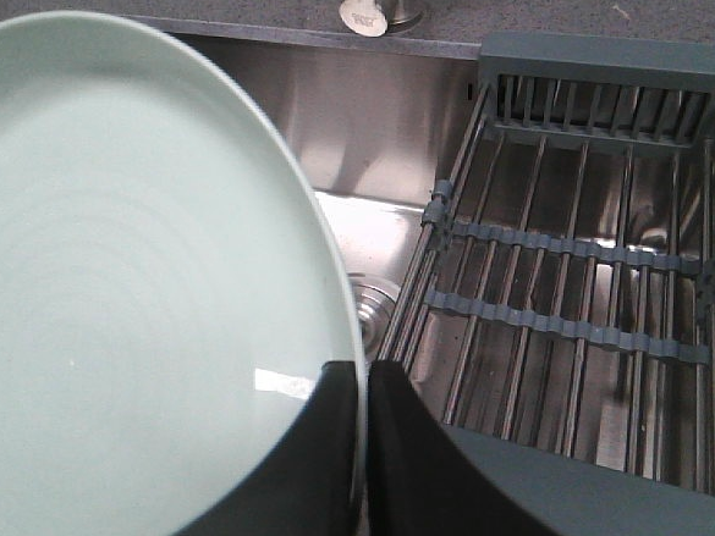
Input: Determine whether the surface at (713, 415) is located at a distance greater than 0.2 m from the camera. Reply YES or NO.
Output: YES
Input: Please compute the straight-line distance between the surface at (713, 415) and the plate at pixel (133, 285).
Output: 0.305 m
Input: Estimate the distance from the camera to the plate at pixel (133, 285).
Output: 0.165 m
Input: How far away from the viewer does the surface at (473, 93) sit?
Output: 0.516 m
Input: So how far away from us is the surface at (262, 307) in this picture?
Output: 0.154 m
